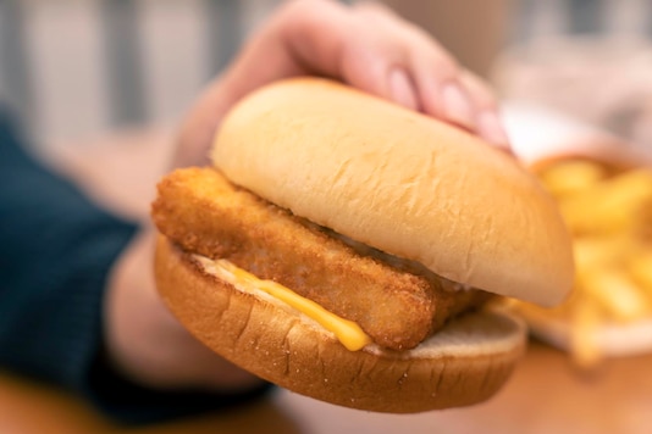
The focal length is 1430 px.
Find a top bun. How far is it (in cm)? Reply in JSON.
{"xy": [399, 185], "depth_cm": 34.9}
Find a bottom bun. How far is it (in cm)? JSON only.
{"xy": [327, 361], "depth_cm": 34.6}
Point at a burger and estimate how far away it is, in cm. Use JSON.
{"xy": [357, 250], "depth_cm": 35.6}
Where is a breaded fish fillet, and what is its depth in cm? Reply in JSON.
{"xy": [307, 259], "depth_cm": 35.2}
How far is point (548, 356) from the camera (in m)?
0.551
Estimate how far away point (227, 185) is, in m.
0.375
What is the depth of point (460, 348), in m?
0.368
